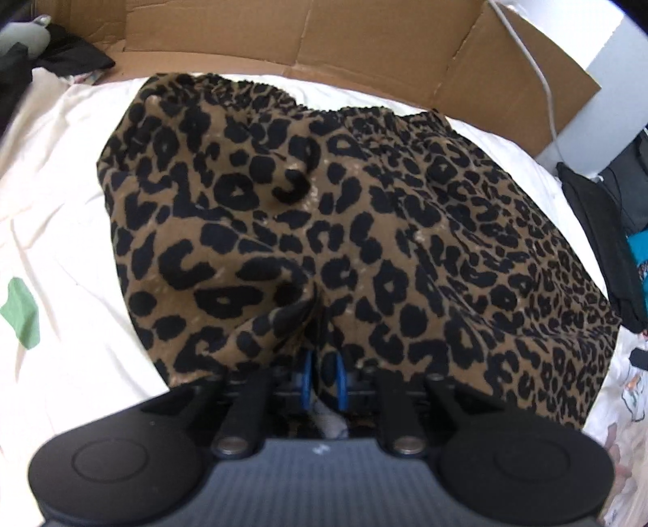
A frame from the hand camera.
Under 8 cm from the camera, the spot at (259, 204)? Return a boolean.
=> False
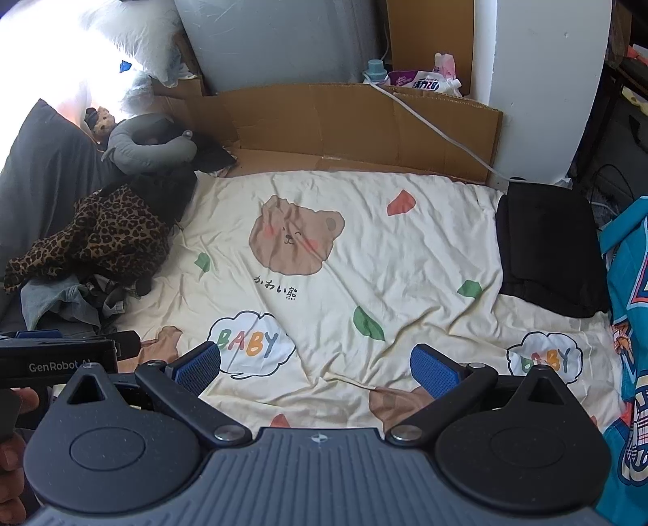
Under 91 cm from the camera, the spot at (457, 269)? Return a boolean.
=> True
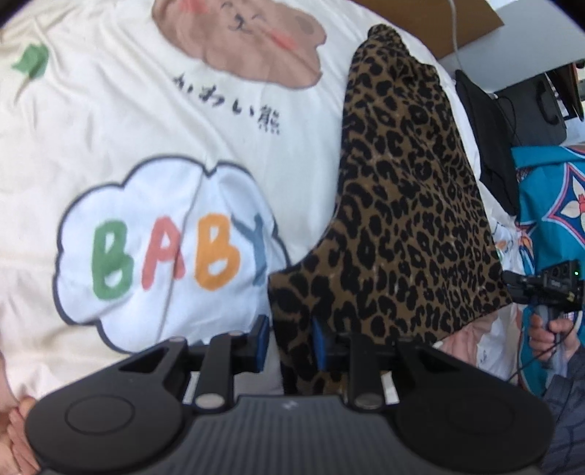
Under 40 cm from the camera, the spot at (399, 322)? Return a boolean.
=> True
